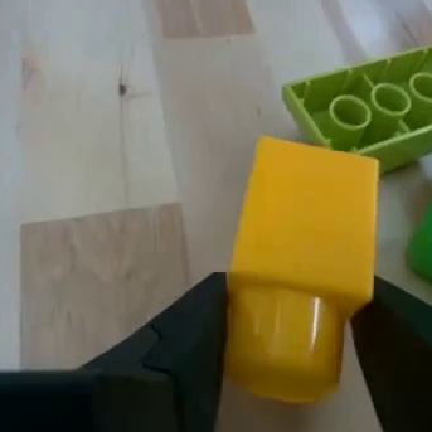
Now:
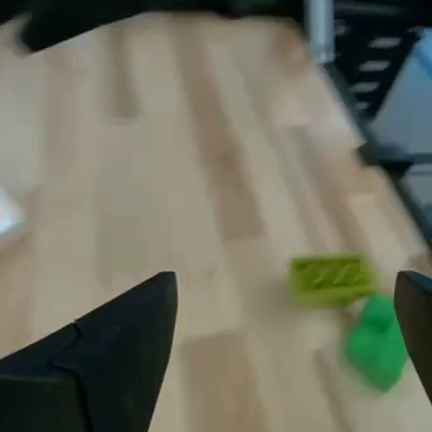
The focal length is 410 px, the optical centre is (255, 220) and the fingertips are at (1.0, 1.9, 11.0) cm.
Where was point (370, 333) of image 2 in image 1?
out of view
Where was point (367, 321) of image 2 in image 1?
out of view
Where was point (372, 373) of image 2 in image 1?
out of view
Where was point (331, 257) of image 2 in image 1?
[382, 58]
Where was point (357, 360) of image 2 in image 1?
out of view
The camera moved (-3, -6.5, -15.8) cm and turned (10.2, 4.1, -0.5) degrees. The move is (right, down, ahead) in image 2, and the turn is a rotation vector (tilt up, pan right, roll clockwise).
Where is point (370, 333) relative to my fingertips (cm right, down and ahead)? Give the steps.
Same point in image 1: out of view, so can't triangulate
Depth ≈ 27.6 cm
Right of the camera = (x - centre x) * depth / focal length = (370 - 255) * 27.6 / 410 = 7.7 cm
Down from the camera = (y - centre y) * depth / focal length = (333 - 220) * 27.6 / 410 = 7.6 cm
From the fingertips = (right, down, depth) - fingertips = (7.7, 7.6, 27.6) - (1.0, 1.9, 11.0) = (6.7, 5.7, 16.6) cm
Between the fingers? no
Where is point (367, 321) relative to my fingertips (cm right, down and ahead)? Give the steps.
Same point in image 1: out of view, so can't triangulate
Depth ≈ 28.2 cm
Right of the camera = (x - centre x) * depth / focal length = (367 - 255) * 28.2 / 410 = 7.7 cm
Down from the camera = (y - centre y) * depth / focal length = (321 - 220) * 28.2 / 410 = 6.9 cm
From the fingertips = (right, down, depth) - fingertips = (7.7, 6.9, 28.2) - (1.0, 1.9, 11.0) = (6.7, 5.0, 17.2) cm
Between the fingers? no
